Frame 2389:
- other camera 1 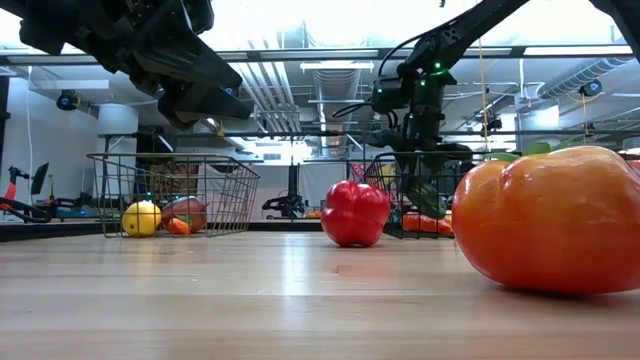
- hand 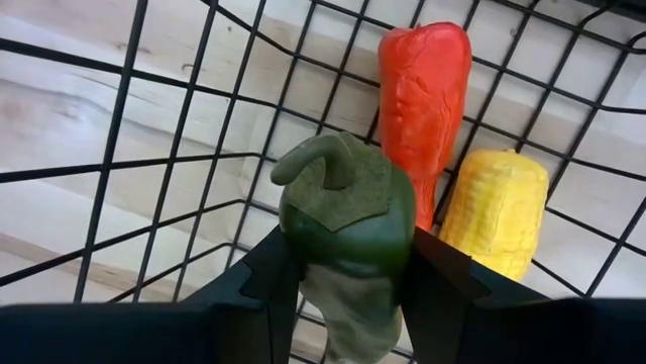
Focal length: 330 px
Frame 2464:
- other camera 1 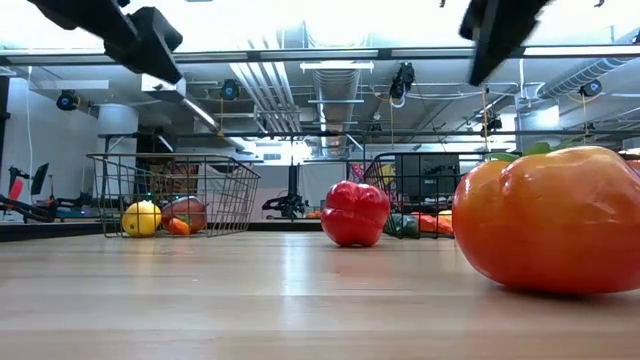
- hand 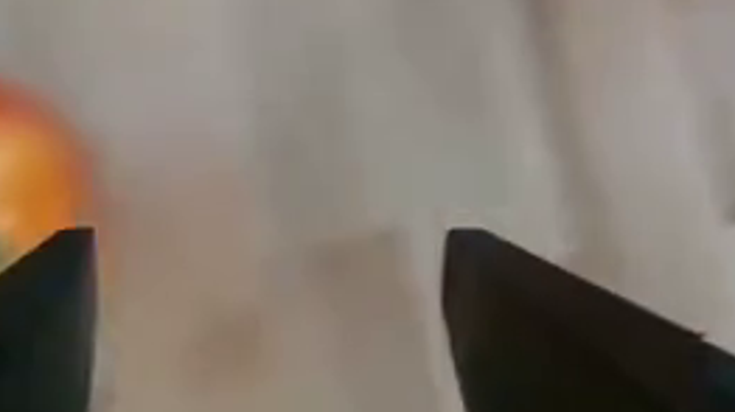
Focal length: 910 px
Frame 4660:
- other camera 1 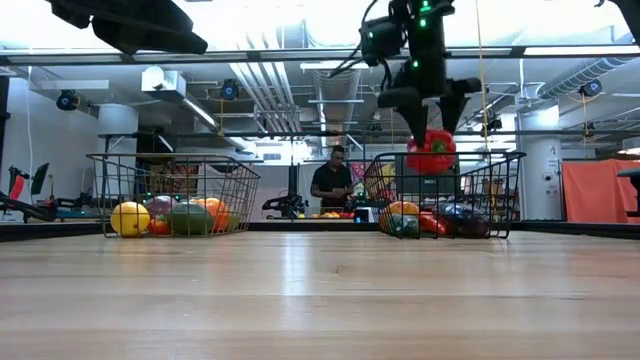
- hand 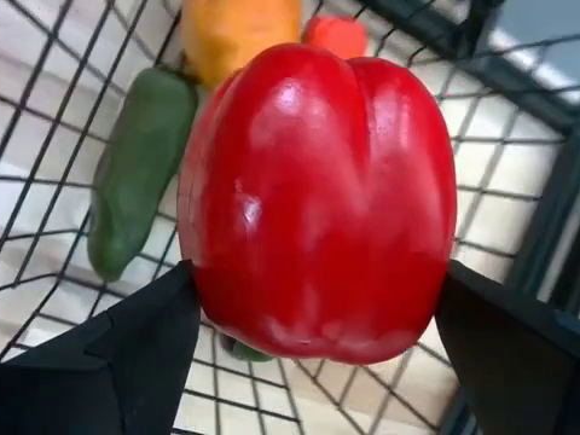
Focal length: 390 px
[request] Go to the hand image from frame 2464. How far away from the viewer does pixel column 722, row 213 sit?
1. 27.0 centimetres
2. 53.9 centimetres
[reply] 1
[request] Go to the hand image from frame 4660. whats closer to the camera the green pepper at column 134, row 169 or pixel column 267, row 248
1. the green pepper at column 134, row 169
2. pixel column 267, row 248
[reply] 2
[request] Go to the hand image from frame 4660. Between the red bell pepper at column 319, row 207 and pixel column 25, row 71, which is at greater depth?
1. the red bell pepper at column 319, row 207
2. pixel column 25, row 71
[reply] 2
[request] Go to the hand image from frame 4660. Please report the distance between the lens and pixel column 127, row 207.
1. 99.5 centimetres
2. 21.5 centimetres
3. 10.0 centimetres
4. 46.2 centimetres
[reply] 2
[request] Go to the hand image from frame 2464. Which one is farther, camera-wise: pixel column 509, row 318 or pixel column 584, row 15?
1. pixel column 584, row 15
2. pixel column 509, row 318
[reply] 1
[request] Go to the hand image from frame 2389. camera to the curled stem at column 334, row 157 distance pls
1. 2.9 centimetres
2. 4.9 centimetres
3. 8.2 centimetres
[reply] 3
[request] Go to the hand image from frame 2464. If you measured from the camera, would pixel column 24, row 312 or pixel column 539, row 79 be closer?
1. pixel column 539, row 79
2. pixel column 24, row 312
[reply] 2
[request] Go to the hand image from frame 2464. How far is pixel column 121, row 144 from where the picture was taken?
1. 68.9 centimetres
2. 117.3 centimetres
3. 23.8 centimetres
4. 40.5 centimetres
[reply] 3
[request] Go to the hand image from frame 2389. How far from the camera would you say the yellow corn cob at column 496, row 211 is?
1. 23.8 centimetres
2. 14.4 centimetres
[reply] 2
